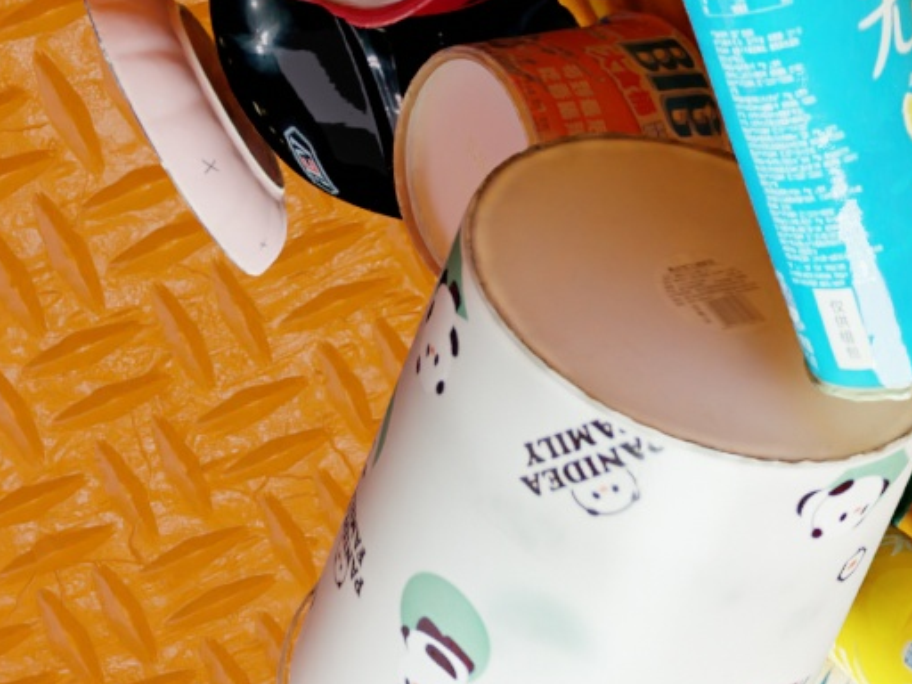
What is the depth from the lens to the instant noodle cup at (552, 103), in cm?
81.2
